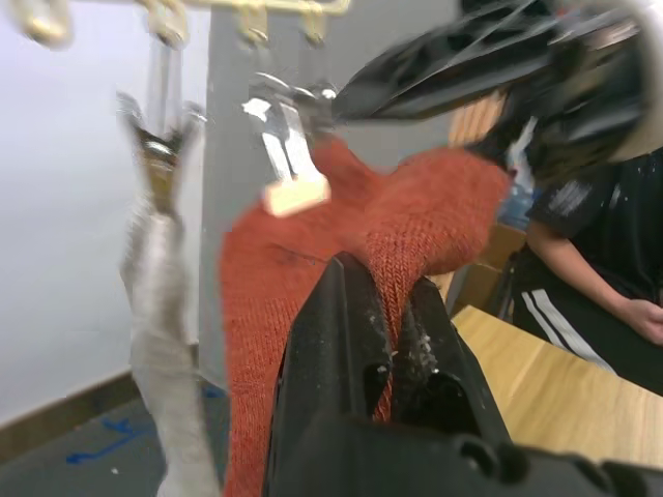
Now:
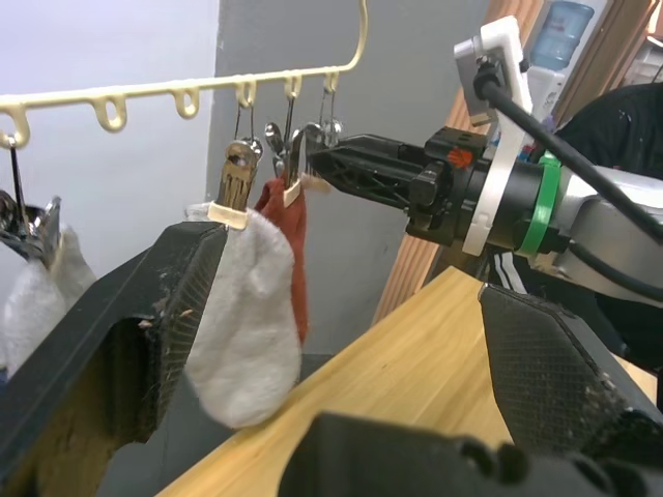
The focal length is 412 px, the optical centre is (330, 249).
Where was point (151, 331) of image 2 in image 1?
on the gripper
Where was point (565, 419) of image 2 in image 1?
on the gripper
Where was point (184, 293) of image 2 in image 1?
on the gripper
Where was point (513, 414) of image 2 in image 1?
on the gripper
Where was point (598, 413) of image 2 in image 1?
on the gripper
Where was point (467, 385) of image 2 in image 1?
hidden
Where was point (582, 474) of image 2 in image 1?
on the gripper
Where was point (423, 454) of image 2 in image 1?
on the gripper
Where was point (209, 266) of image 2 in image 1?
on the gripper
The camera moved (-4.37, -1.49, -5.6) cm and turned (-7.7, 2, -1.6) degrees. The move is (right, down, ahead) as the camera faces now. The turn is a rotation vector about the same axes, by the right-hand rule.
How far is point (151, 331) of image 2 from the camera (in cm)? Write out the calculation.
In image 1: it moves with the camera, so can't triangulate
Estimated depth ≈ 6.3 cm
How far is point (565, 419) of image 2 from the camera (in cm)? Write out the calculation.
In image 1: it moves with the camera, so can't triangulate
Estimated depth ≈ 7.0 cm
